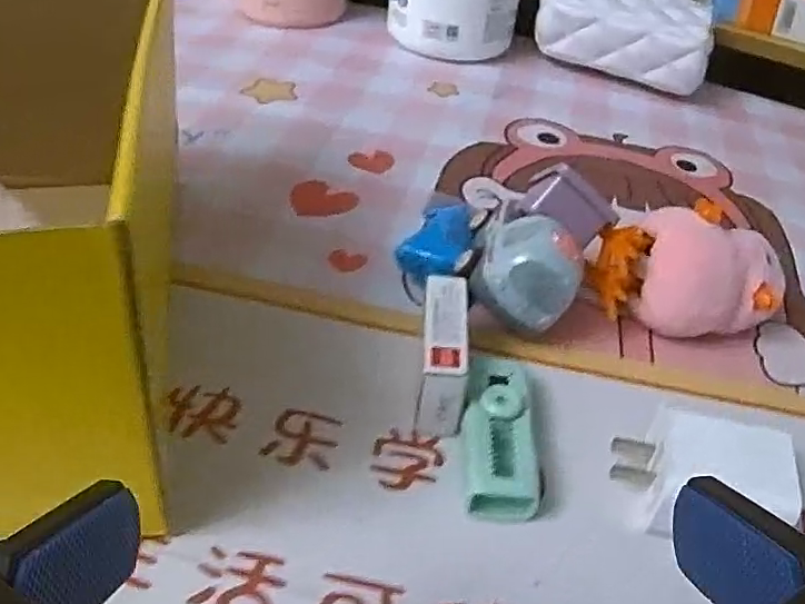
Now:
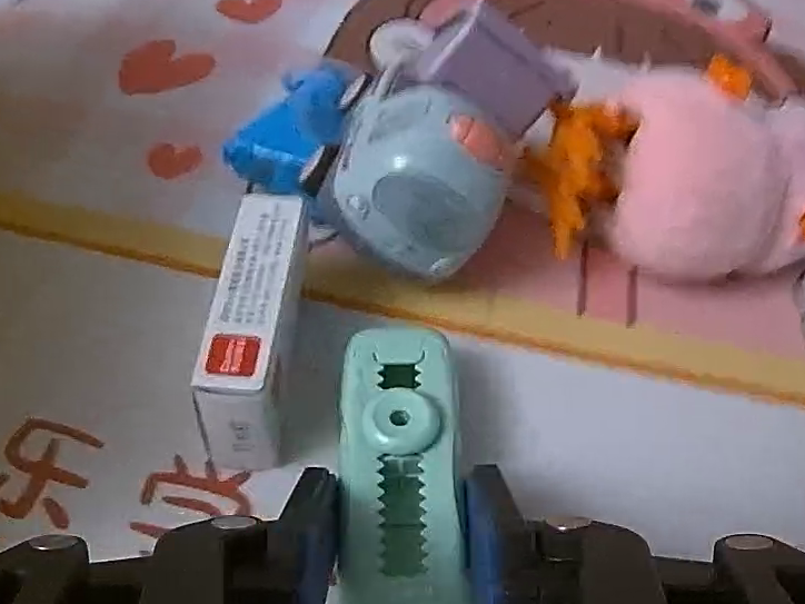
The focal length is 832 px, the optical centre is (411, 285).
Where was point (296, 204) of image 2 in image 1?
[461, 281]
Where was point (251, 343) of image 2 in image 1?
[454, 351]
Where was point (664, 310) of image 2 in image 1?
[671, 355]
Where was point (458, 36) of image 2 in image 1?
[552, 184]
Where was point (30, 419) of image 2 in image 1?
[288, 409]
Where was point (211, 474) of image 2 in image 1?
[415, 438]
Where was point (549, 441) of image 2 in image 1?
[612, 423]
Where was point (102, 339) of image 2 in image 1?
[327, 365]
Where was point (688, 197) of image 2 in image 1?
[686, 281]
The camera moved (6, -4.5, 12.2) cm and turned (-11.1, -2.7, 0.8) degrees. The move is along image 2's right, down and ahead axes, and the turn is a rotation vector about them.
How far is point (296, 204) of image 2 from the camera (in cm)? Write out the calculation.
Same point in image 1: (461, 281)
Lens distortion: small
Corrected for the turn = (461, 281) rotated by (11.1, 2.7, -0.8) degrees = (501, 116)
Shift in x = 501 - 296 = 205 px
Pixels from centre = 501 - 411 = 90 px
Depth = (focal length · move right - pixels from centre · move ahead) / shift = (832 · 6 - 90 · 12.2) / 205 = (4992 - 1098) / 205 = 3894 / 205 = 19.0 cm
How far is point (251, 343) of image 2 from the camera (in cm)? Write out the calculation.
Same point in image 1: (454, 351)
Lens distortion: small
Corrected for the turn = (454, 351) rotated by (11.1, 2.7, -0.8) degrees = (494, 188)
Shift in x = 494 - 251 = 243 px
Pixels from centre = 494 - 411 = 83 px
Depth = (focal length · move right - pixels from centre · move ahead) / shift = (832 · 6 - 83 · 12.2) / 243 = (4992 - 1012.6) / 243 = 3979.4 / 243 = 16.4 cm
